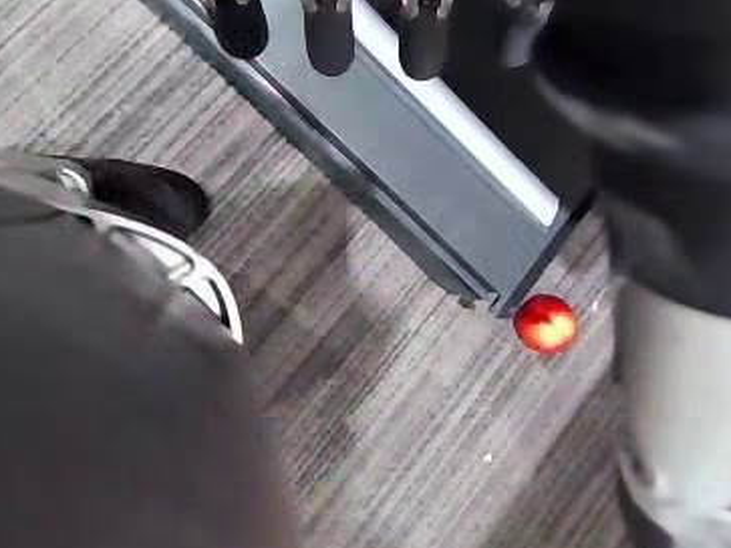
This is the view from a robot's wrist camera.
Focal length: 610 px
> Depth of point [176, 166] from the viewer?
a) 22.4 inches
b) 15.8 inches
a)
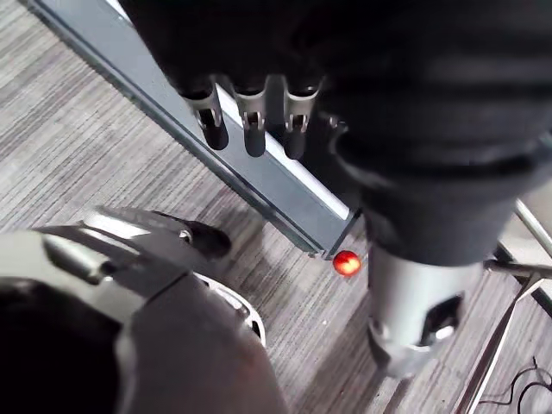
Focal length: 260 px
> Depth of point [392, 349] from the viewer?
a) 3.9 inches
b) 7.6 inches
a)
